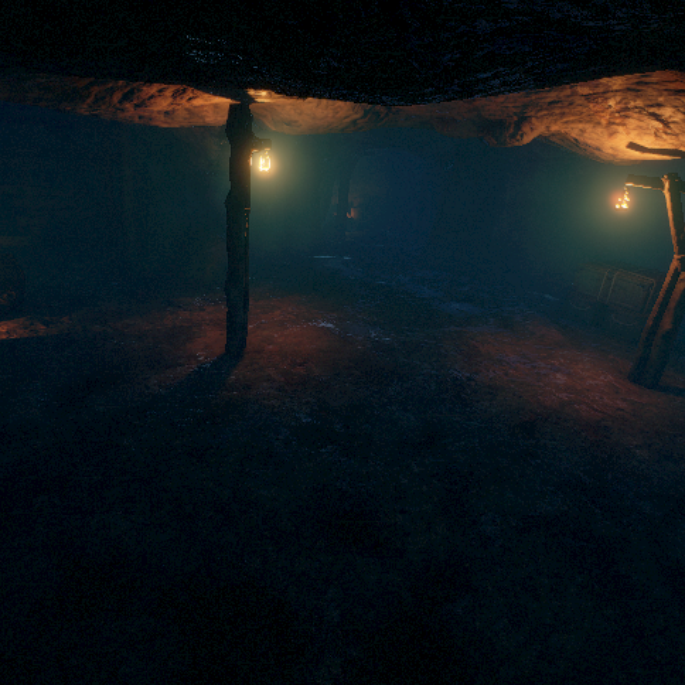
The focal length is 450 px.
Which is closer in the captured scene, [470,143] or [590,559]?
[590,559]

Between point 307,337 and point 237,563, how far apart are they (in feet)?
20.2

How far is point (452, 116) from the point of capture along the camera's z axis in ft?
32.7

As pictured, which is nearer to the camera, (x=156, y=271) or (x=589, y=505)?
(x=589, y=505)

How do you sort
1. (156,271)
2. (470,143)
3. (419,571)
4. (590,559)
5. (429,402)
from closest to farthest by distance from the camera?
(419,571), (590,559), (429,402), (156,271), (470,143)

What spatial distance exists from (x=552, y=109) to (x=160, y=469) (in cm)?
886

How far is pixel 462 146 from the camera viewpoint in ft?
54.6

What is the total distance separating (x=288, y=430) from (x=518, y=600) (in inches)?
144

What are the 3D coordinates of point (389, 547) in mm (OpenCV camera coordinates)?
(539, 2347, 5308)

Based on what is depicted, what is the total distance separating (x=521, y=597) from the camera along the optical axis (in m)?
4.84

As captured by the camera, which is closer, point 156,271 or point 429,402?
point 429,402

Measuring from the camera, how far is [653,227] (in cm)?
1547

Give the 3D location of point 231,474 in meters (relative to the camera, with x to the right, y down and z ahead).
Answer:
(-1.46, 1.73, 5.95)

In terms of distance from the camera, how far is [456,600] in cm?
474

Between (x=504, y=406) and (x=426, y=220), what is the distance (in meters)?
17.8

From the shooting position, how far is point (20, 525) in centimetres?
489

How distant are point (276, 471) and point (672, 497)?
572cm

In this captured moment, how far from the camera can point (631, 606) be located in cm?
496

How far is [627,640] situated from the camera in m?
4.58

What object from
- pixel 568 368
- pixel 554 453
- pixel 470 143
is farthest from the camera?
pixel 470 143

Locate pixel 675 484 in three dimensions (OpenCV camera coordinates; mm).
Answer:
(4997, 2127, 7082)

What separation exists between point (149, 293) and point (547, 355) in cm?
1046

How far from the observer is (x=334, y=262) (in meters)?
17.3
